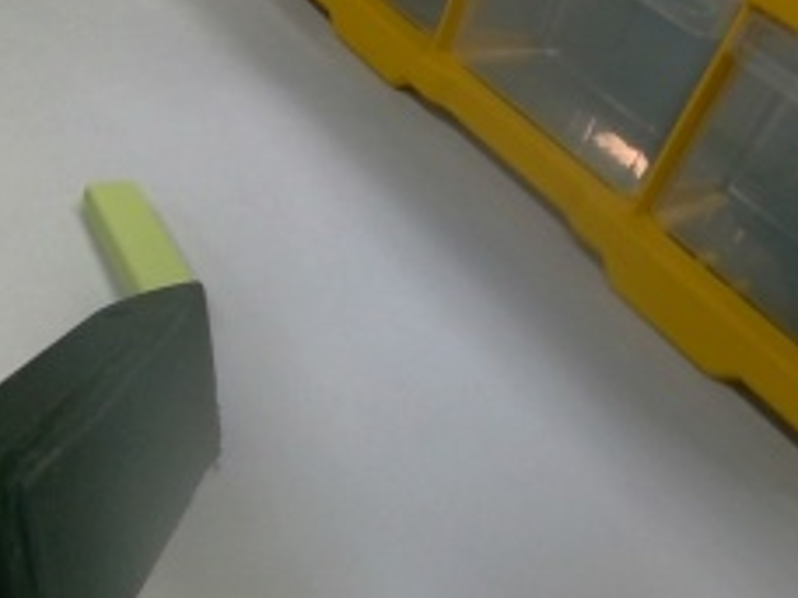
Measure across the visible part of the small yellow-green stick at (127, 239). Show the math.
Actual span ≈ 1.7 cm
Endpoints: (101, 253), (160, 223)
Span in pixels = √((160 - 101)² + (253 - 223)²) = 66 px
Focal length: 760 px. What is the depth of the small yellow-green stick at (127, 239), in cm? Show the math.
Distance = focal length × actual span / span in pixels = 760 × 1.7 / 66 = 19.6 cm
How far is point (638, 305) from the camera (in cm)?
27.2
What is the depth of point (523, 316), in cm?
25.0
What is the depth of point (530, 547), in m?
0.183
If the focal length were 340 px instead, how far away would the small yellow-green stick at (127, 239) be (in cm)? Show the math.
Distance = focal length × actual span / span in pixels = 340 × 1.7 / 66 = 8.8 cm
